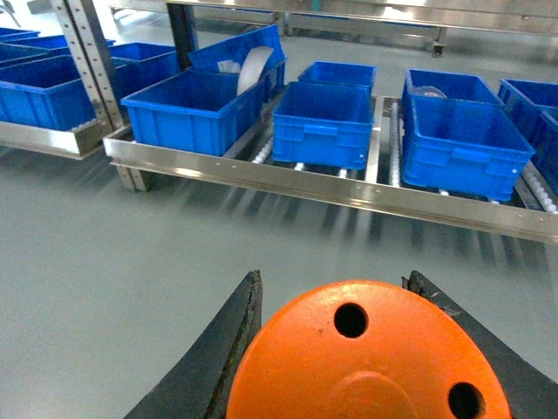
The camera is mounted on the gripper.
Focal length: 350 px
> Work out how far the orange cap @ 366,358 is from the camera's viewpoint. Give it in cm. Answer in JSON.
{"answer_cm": 6.2}
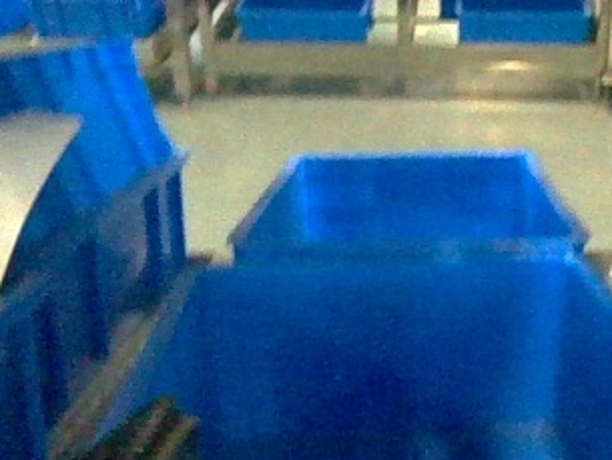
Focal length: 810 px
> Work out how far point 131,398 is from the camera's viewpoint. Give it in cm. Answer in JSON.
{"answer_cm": 46.6}
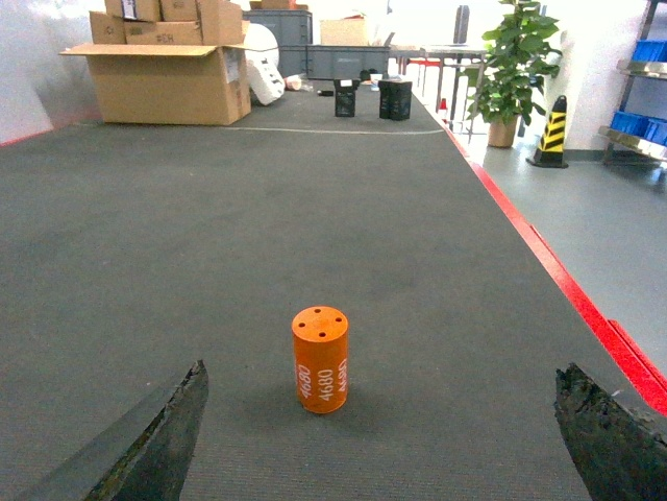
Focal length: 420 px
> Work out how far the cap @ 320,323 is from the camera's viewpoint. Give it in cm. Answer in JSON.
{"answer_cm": 32.5}
